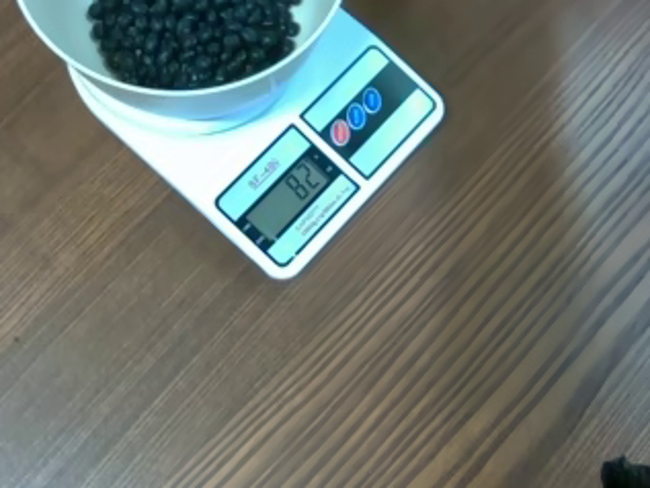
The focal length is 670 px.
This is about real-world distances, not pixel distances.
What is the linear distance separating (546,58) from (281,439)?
0.293 meters

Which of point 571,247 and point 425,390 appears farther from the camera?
point 571,247

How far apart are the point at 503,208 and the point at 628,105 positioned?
0.368 ft

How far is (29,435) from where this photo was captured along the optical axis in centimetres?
35.5

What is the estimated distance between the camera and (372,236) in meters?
0.398

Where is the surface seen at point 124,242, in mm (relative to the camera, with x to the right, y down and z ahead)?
(-117, -1, 385)

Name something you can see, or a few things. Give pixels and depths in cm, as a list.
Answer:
- scale [322, 163]: 38.7 cm

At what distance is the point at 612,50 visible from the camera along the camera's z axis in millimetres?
444

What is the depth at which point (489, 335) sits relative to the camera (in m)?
0.389

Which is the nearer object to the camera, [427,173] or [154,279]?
[154,279]

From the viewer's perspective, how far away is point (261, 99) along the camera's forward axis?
0.346m

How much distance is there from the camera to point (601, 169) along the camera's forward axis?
1.384ft

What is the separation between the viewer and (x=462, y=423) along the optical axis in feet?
1.233

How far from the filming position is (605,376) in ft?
1.278

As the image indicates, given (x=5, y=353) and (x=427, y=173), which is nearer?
(x=5, y=353)

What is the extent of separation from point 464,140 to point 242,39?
14.9 cm

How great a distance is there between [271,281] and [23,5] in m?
0.190

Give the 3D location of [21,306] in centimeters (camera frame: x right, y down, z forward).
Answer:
(-17.3, 3.6, 37.1)
